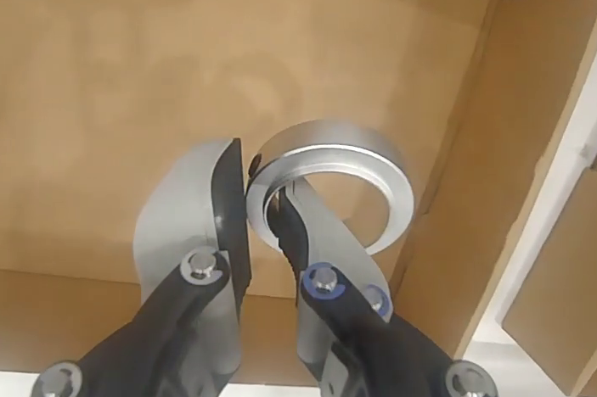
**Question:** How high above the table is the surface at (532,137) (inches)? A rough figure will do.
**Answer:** 2

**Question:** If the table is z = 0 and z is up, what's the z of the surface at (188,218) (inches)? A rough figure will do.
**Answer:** 5

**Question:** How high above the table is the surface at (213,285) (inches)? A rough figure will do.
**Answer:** 5

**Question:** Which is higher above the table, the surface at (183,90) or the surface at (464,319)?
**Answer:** surface at (464,319)

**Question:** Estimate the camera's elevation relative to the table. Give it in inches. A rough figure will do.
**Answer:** 9

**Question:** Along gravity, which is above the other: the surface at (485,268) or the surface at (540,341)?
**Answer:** surface at (485,268)

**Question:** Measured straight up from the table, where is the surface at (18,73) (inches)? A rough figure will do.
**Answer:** 0

